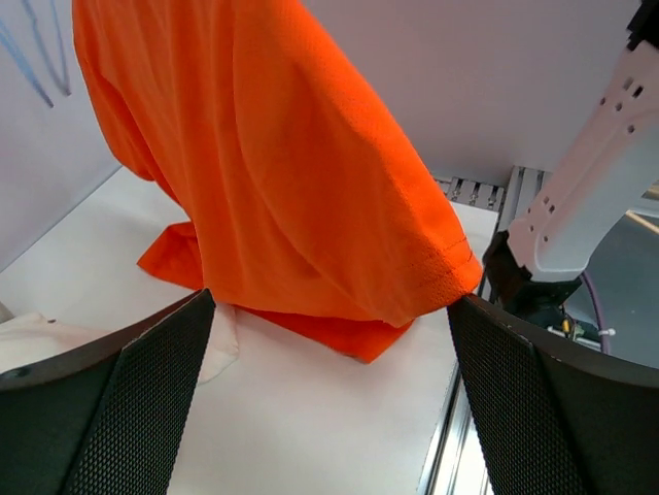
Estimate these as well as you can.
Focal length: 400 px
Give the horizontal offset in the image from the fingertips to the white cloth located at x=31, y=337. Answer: Best guess: 31.9 centimetres to the left.
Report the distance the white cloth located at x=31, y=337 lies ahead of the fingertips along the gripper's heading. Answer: 11.8 centimetres from the fingertips.
